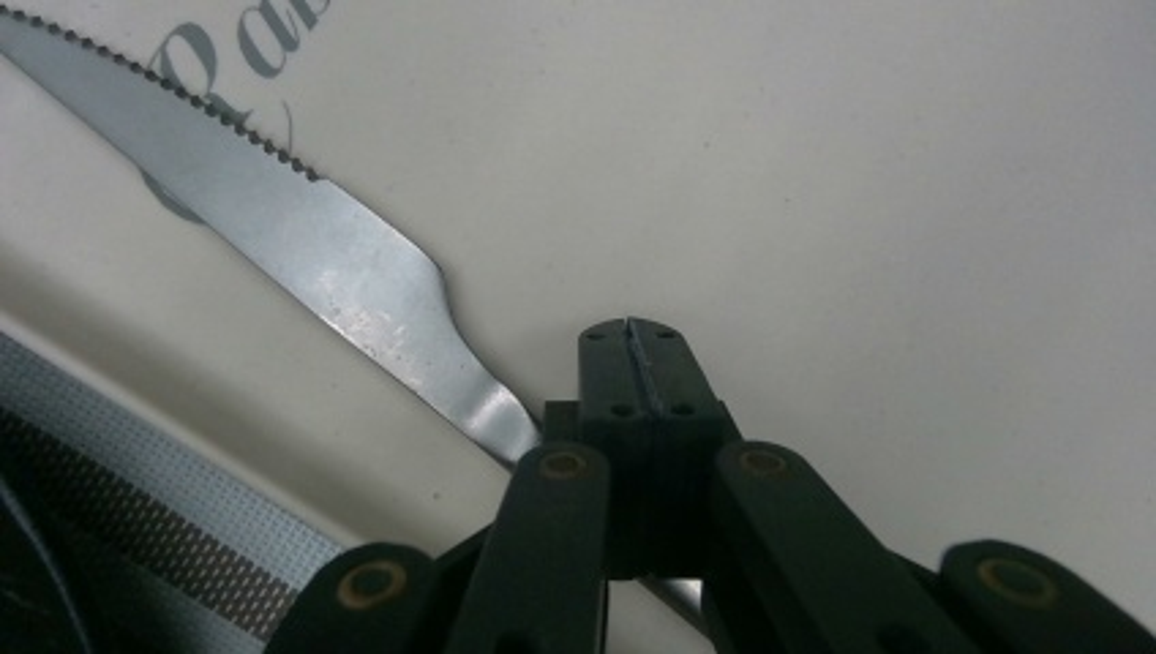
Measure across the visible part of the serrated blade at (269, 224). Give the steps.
Physical size ≈ 1.8 cm
Opposite edges: (246, 254), (307, 177)
Size in the image = √((307 − 246)² + (254 − 177)²) = 98 px
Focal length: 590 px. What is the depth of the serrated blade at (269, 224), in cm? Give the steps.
Depth = focal length × physical size / size in the image = 590 × 1.8 / 98 = 10.8 cm
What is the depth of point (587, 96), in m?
0.113
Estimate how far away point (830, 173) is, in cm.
11.6
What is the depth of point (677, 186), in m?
0.114
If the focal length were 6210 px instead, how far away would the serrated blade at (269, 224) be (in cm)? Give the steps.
Depth = focal length × physical size / size in the image = 6210 × 1.8 / 98 = 114.1 cm
